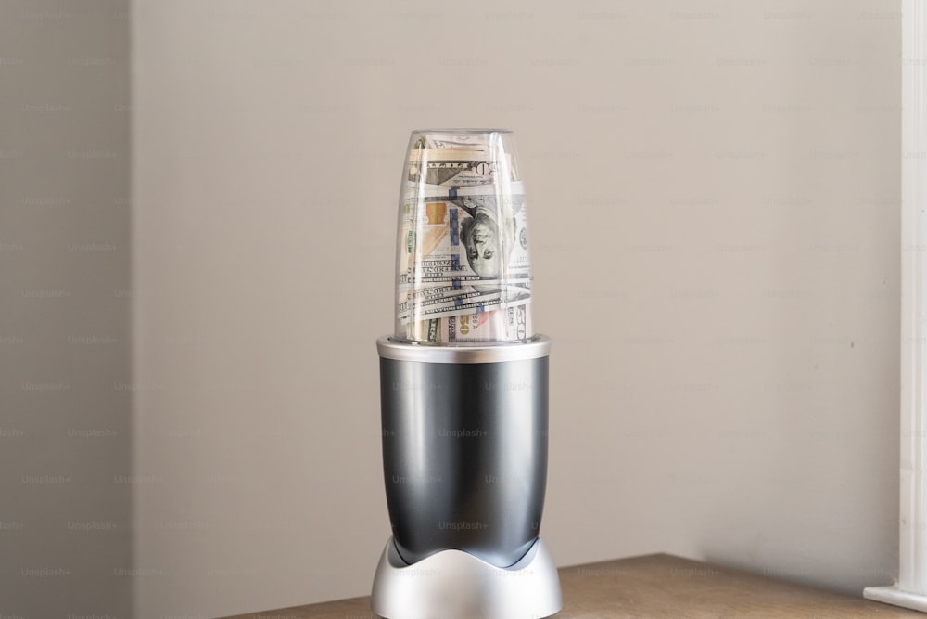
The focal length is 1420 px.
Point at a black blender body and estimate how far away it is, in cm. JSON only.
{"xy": [465, 452], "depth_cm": 90.1}
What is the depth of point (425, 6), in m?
1.216
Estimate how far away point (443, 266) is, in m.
0.908
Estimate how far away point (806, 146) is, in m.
1.046
